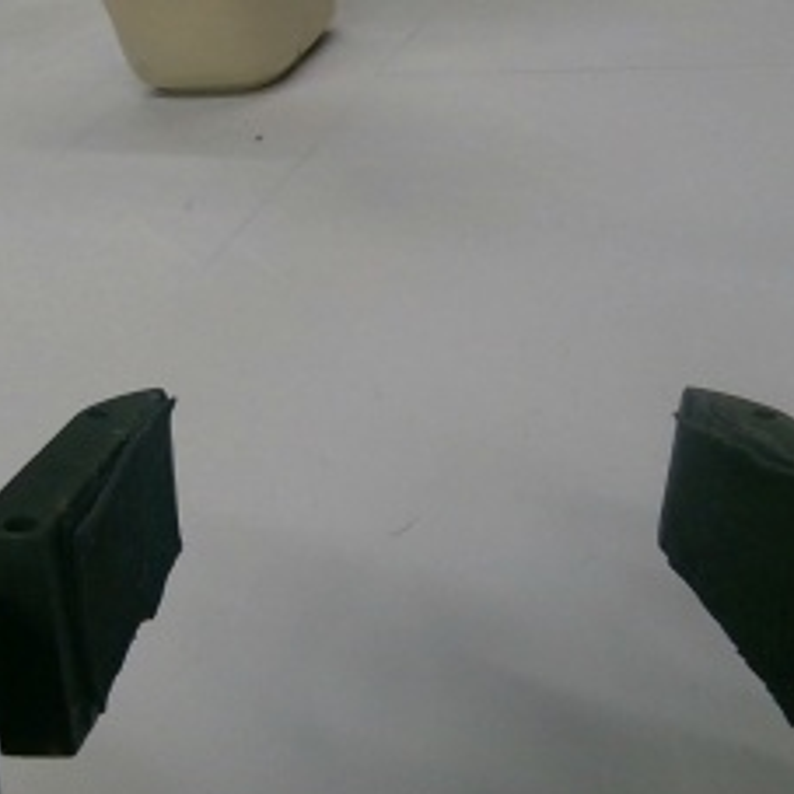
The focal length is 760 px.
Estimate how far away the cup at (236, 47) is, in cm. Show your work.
Actual size ≈ 8.1 cm
Endpoints: (124, 47), (313, 47)
Apparent size = 313 - 124 = 189 px
Distance = focal length × actual size / apparent size = 760 × 8.1 / 189 = 32.6 cm
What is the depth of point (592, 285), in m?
0.193
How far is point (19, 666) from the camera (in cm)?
7.2
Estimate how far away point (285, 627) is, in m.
0.142
